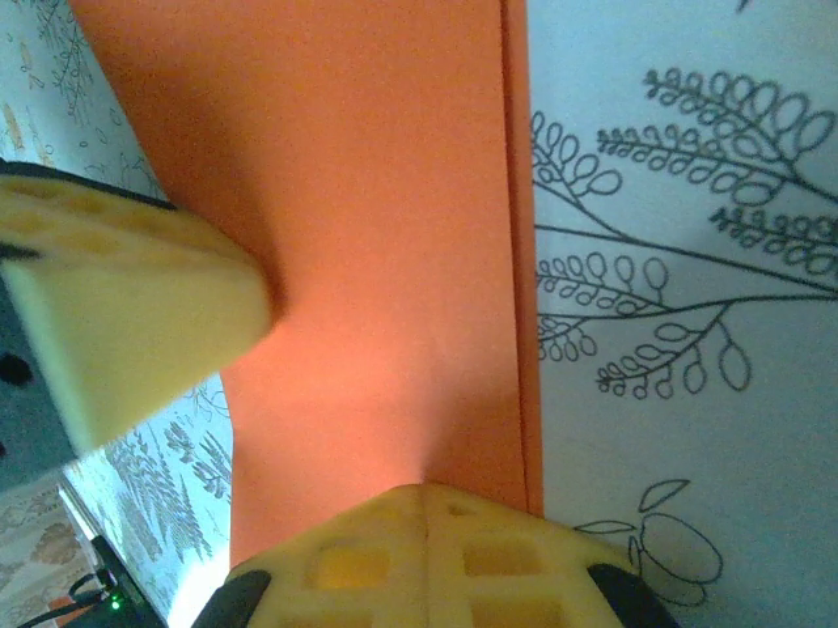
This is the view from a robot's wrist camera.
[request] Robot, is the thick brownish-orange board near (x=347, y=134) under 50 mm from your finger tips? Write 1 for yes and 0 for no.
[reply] 0
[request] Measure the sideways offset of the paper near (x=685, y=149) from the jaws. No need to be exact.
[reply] Looks like 0.02 m to the right.
